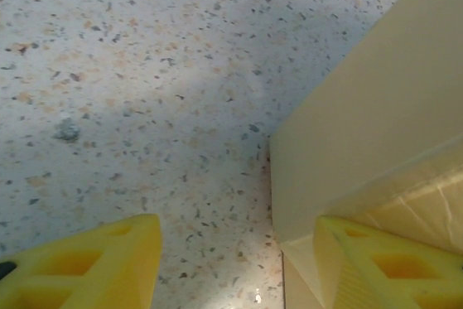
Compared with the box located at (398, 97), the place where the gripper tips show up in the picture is lower.
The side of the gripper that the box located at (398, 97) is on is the right.
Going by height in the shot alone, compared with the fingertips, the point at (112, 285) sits lower.
